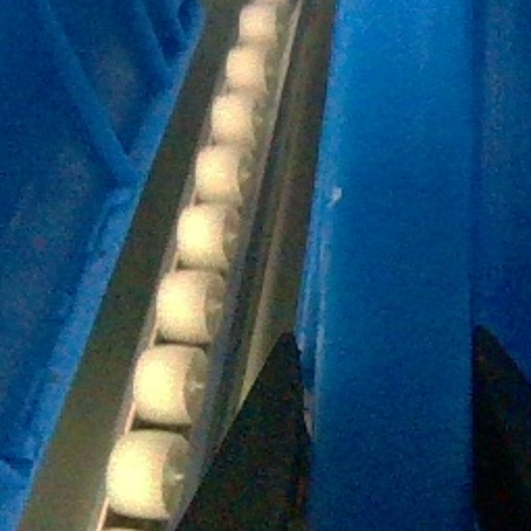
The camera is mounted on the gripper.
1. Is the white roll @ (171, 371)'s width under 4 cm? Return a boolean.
true
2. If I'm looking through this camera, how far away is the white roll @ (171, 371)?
33.5 cm
